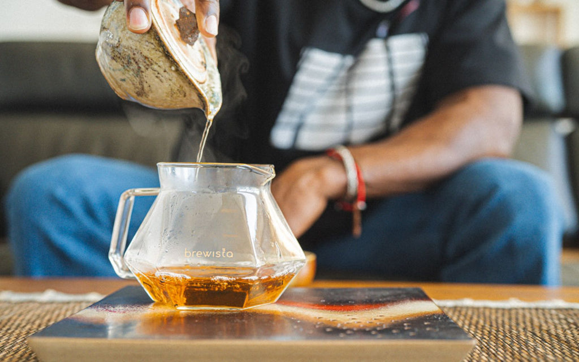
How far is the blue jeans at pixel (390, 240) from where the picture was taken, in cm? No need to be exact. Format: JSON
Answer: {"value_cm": 106}
